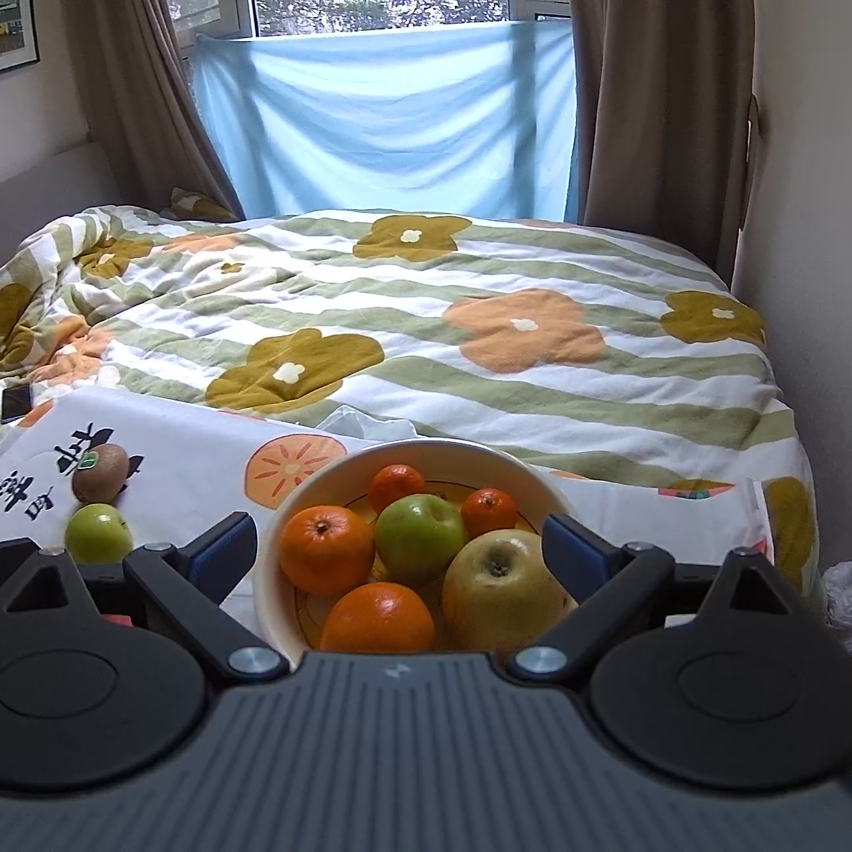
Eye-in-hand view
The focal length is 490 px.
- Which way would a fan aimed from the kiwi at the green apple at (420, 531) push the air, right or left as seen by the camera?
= right
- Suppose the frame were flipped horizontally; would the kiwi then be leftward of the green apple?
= no
